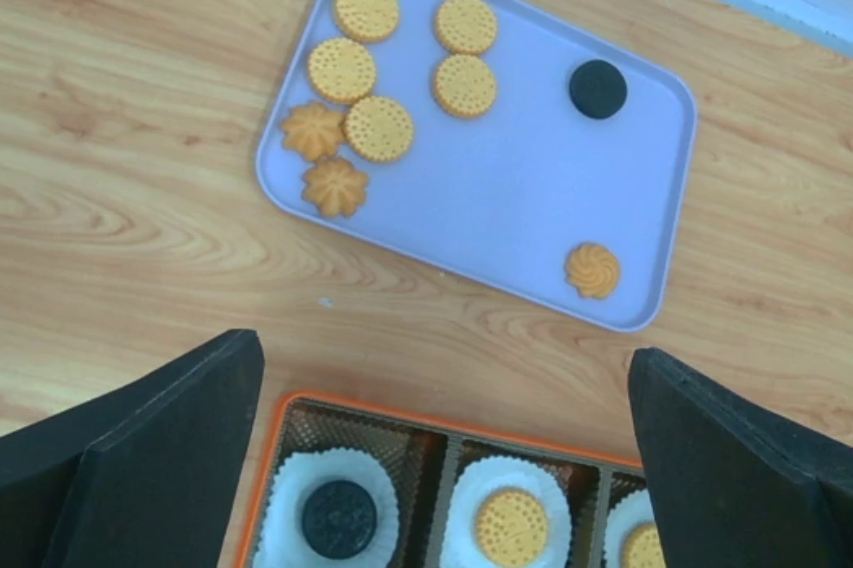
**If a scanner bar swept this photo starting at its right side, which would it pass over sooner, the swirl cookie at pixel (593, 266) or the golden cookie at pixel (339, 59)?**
The swirl cookie

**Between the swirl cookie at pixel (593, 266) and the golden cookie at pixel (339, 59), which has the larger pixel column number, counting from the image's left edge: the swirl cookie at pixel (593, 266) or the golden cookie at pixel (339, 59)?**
The swirl cookie

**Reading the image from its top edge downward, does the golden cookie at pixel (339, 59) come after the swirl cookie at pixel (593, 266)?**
No

